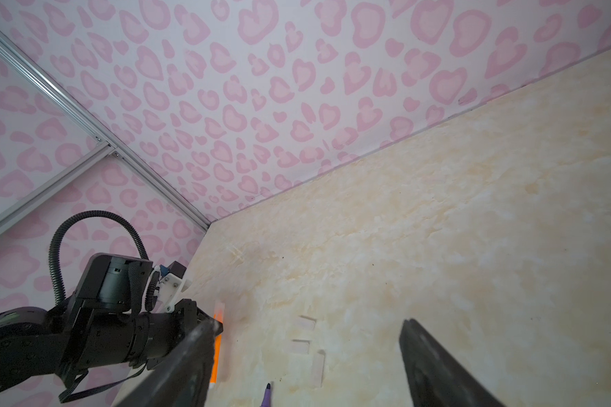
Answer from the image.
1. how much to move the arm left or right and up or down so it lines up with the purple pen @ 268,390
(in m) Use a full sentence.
The horizontal and vertical correction to target the purple pen @ 268,390 is 0.056 m to the left and 0.292 m down.
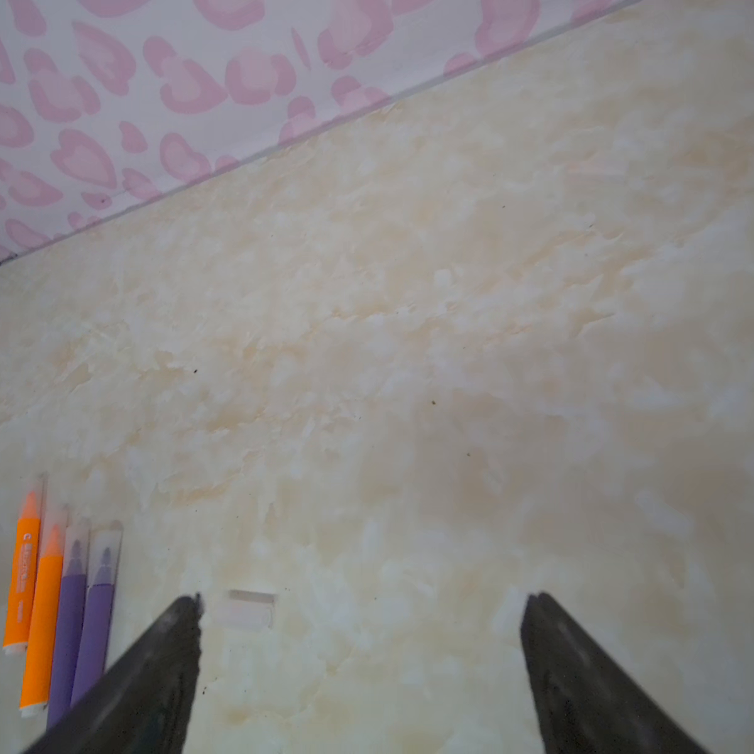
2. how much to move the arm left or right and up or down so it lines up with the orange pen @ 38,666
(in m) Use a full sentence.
The horizontal and vertical correction to target the orange pen @ 38,666 is 0.226 m to the left and 0.212 m down.
